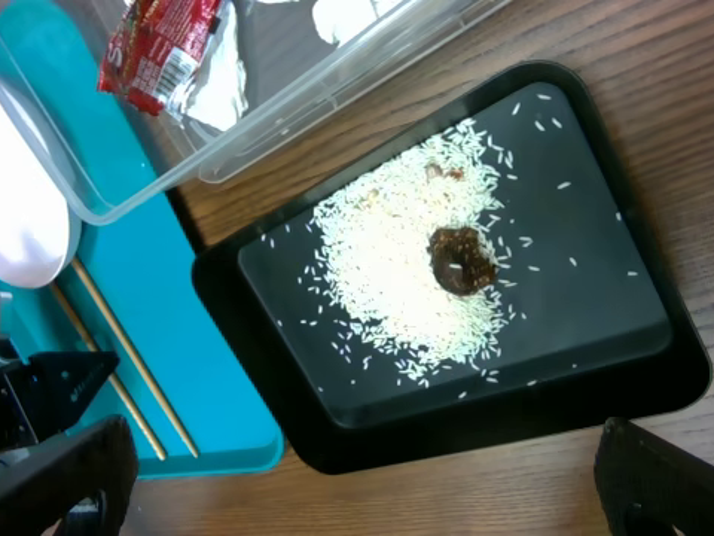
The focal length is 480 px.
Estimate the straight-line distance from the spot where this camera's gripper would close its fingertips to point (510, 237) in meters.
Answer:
0.209

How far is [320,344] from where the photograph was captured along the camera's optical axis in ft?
1.193

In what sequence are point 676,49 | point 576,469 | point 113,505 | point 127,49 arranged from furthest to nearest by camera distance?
point 576,469
point 127,49
point 676,49
point 113,505

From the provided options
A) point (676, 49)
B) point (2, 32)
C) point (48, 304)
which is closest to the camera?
point (676, 49)

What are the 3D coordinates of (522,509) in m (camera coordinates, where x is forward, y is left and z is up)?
(0.347, -0.120, -0.175)

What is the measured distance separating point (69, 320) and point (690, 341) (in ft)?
1.696

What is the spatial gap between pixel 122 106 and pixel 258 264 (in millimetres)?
149

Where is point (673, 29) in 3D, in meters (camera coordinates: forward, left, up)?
(0.216, -0.145, 0.109)

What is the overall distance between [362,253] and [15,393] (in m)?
0.295

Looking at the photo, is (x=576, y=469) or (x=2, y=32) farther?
(x=2, y=32)

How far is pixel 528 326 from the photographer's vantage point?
0.961 ft

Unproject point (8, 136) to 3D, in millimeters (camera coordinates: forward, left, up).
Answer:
(411, 298, 112)

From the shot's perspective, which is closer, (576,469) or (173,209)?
(576,469)

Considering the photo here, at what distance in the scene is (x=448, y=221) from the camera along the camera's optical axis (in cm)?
28.8

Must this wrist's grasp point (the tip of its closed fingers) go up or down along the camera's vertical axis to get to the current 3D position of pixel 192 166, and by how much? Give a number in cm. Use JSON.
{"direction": "up", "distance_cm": 8.2}

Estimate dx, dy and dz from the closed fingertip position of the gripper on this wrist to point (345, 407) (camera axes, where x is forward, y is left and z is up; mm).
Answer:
(282, 10, -74)

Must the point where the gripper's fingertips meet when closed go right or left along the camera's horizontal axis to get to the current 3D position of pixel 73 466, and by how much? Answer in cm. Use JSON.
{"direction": "left", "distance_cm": 4.6}

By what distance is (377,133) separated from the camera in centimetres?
29.0

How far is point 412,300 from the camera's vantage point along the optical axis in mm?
317

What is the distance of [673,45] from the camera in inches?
8.61

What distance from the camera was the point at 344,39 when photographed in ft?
0.848

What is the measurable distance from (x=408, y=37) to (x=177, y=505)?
52.1 centimetres

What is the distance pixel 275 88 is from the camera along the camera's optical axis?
0.297 metres

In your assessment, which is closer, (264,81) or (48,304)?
(264,81)

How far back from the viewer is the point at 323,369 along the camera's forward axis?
0.372m

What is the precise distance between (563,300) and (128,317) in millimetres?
370

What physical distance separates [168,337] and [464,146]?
308 millimetres
